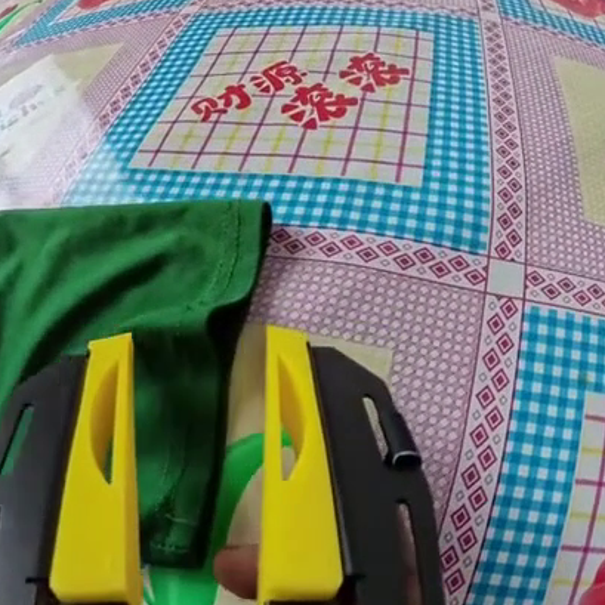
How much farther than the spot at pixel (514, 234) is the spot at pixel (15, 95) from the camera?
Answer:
5.0in
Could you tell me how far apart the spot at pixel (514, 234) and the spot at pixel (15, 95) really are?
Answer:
19.4in
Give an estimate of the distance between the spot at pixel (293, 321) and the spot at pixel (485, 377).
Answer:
4.0in
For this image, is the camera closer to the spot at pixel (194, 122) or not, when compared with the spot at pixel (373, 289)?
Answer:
No
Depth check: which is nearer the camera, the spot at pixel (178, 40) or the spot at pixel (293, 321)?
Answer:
The spot at pixel (293, 321)
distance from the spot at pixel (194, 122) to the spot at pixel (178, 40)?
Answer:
5.7in
